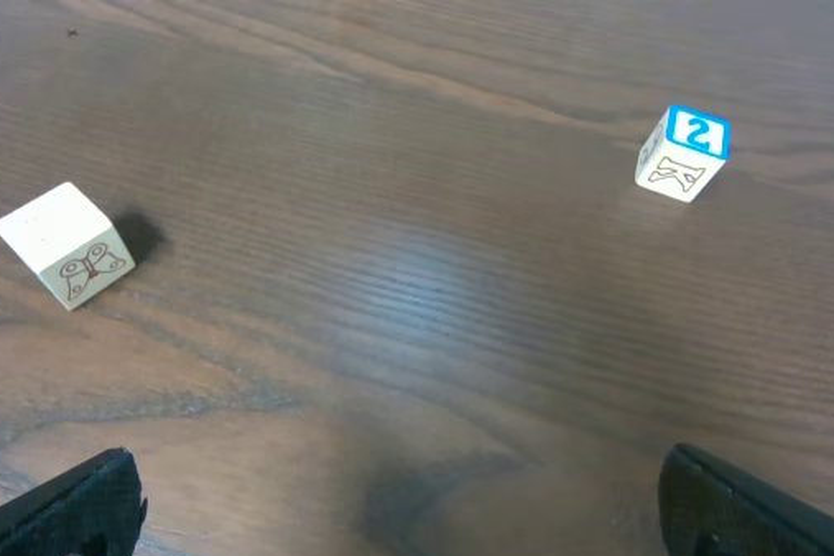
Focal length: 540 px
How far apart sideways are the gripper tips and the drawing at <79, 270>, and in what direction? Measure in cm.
left: 11.6cm
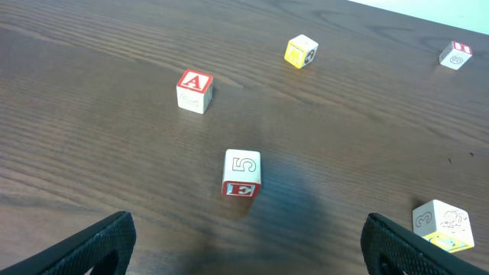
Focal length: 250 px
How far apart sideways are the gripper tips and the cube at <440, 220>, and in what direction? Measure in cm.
right: 16.2cm
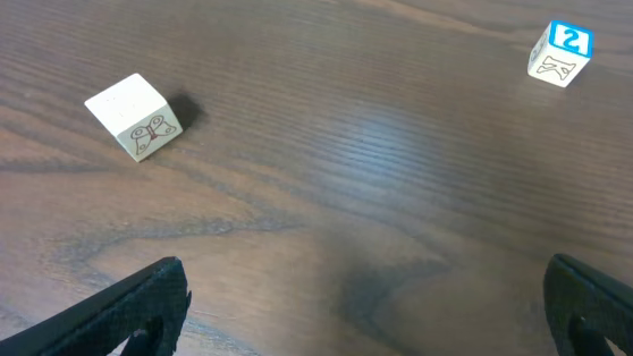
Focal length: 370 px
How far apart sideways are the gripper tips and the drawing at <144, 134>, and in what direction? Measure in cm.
left: 11.6cm
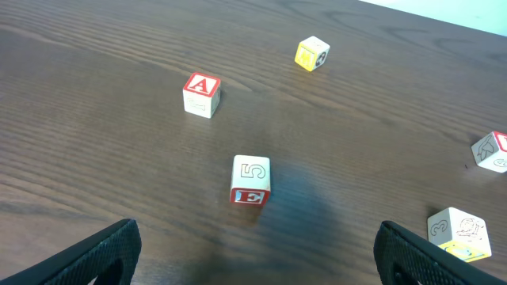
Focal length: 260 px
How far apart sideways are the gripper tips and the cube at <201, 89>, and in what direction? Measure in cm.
left: 5.2cm
